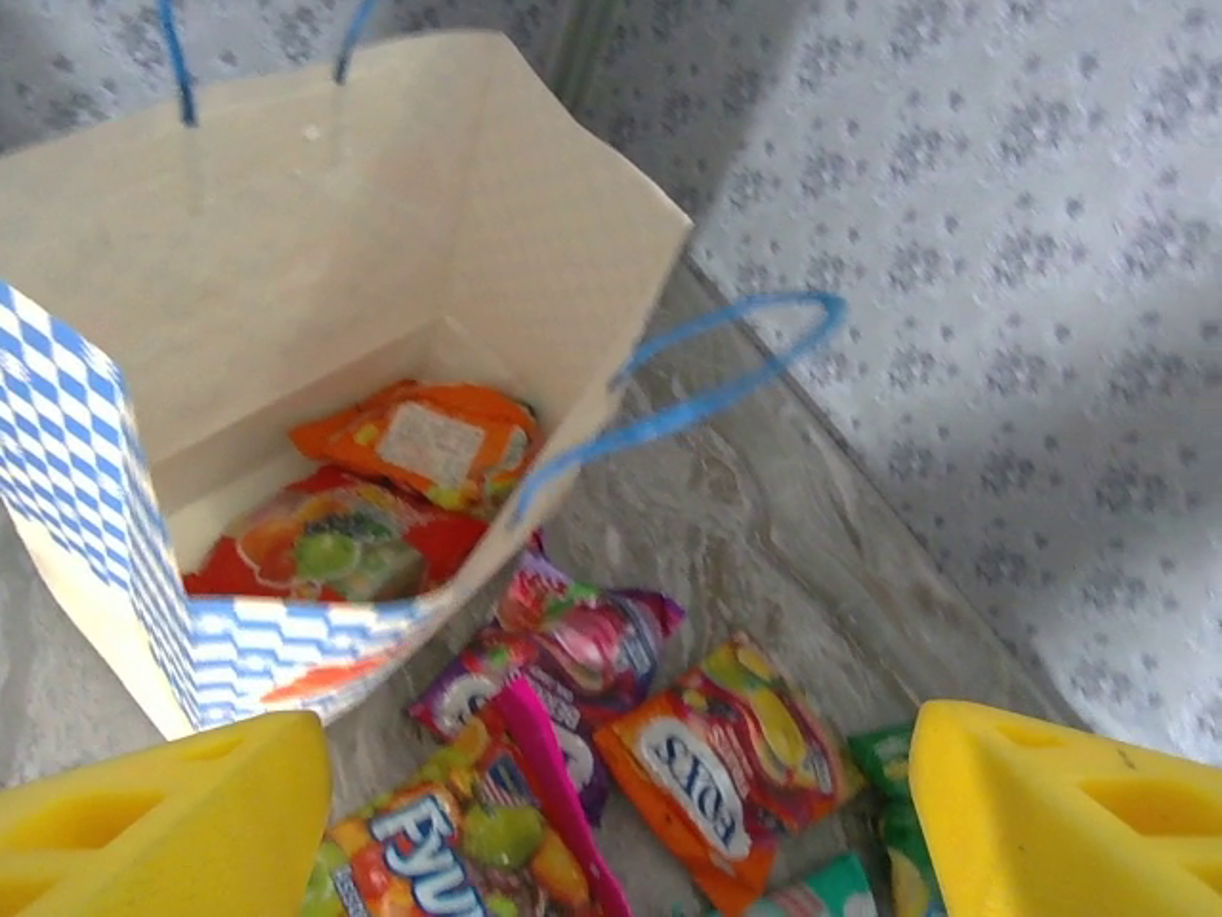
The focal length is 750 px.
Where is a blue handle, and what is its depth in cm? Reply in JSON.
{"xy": [188, 109], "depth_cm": 27.7}
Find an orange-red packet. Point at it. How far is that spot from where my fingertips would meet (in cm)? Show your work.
Where the fingertips would meet: pixel (622, 741), depth: about 9.3 cm
Orange-red packet: pixel (728, 763), depth: about 46.0 cm
Forward = object depth - fingertip depth = 46.0 - 9.3 = 36.7 cm
Right of the fingertips: about 7.0 cm
Down from the fingertips: about 15.2 cm
Distance = sqrt(forward^2 + right^2 + down^2) = sqrt(36.7^2 + 7.0^2 + 15.2^2) = 40.3 cm
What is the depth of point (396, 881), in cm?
35.5
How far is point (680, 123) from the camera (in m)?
0.744
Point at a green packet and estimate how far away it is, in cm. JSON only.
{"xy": [837, 889], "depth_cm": 44.6}
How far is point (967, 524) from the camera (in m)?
0.649
